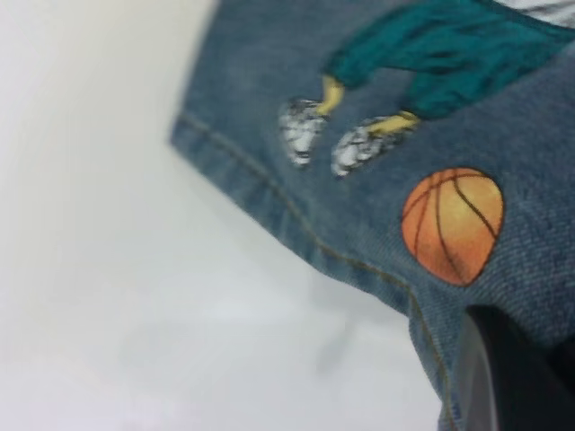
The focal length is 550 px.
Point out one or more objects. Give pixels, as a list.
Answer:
- hem (296, 225)
- printed basketball (451, 225)

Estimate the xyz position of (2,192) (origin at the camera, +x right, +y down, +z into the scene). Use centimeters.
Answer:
(-15.8, -1.6, 30.2)

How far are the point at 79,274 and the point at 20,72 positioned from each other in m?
0.109

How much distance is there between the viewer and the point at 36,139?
0.290 metres

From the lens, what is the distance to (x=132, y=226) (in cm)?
28.0

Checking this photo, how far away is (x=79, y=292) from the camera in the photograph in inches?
11.60

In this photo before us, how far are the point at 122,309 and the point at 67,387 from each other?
6.1 centimetres

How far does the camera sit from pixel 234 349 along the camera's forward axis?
269mm

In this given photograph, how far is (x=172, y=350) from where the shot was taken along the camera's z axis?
281mm

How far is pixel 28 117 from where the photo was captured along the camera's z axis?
289 millimetres

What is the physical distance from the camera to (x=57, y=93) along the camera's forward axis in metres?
0.283

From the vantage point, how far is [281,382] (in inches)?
10.35

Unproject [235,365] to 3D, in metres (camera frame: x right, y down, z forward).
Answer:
(-0.028, 0.071, 0.270)

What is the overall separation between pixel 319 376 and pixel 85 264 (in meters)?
0.135

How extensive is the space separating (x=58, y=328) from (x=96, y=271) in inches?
1.69
